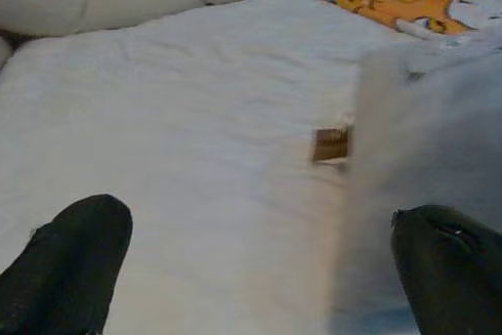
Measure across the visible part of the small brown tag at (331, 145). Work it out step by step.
Physical span: about 3.5 cm
Endpoints: (331, 127), (331, 162)
Span in pixels = 162 - 127 = 35 px
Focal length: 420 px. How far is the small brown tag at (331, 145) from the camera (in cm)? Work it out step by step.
Depth = focal length * physical span / span in pixels = 420 * 3.5 / 35 = 42.0 cm
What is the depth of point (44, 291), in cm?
6.3
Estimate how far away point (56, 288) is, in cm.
6.4
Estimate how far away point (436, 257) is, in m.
0.08
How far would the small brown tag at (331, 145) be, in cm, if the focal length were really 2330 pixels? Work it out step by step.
Depth = focal length * physical span / span in pixels = 2330 * 3.5 / 35 = 233.0 cm
